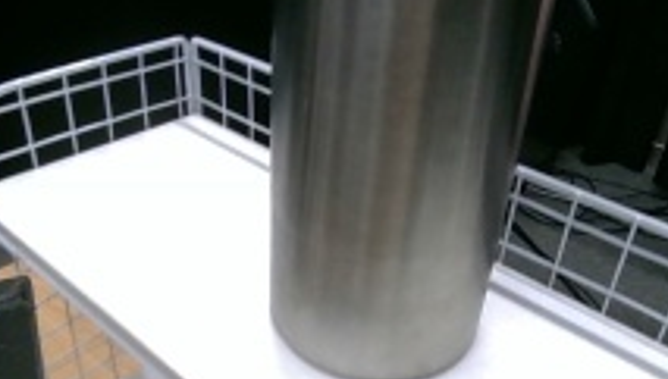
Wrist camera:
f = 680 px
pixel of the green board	No green board in this image
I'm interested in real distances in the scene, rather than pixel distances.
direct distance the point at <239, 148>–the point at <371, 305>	19 cm
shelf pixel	<167, 258>
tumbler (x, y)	<402, 136>
